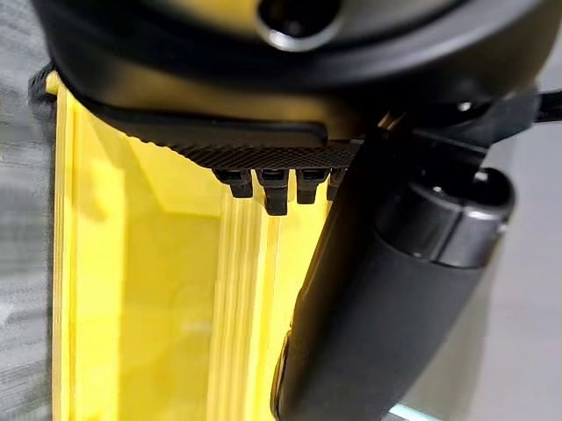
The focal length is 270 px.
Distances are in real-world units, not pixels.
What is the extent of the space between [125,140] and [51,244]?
0.28m

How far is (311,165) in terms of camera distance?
84 mm

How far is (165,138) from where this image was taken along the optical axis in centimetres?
6.3

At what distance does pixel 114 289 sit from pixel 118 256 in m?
0.06

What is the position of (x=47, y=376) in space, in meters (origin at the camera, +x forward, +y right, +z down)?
(0.556, -0.517, 0.320)

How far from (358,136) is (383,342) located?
47mm

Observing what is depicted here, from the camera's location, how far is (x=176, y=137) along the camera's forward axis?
0.205 ft

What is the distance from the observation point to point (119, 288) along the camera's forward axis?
19.55 inches

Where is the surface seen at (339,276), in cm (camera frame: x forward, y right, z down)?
(6.1, 1.0, 1.2)

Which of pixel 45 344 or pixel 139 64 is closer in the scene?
pixel 139 64

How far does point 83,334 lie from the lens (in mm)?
459

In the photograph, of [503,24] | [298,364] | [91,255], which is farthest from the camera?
[91,255]

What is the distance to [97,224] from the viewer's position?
17.98 inches

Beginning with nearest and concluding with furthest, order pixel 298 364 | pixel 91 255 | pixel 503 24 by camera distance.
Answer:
pixel 503 24 → pixel 298 364 → pixel 91 255

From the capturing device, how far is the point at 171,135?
0.202 feet

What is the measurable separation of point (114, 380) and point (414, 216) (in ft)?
2.14

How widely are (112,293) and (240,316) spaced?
0.39 meters

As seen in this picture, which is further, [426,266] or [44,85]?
[44,85]

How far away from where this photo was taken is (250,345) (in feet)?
0.75

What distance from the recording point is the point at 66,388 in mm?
434

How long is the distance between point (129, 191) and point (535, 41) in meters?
0.56

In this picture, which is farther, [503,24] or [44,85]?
[44,85]

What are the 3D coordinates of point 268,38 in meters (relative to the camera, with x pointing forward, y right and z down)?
(0.044, -0.004, -0.031)
